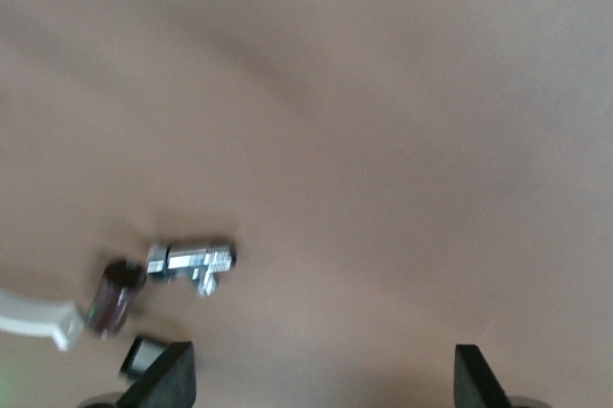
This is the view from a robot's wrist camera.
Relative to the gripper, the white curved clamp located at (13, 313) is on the left.
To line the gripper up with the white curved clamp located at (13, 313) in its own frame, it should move 25.5 cm left and 4.1 cm down.
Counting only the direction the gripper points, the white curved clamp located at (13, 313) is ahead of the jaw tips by 17.5 cm.
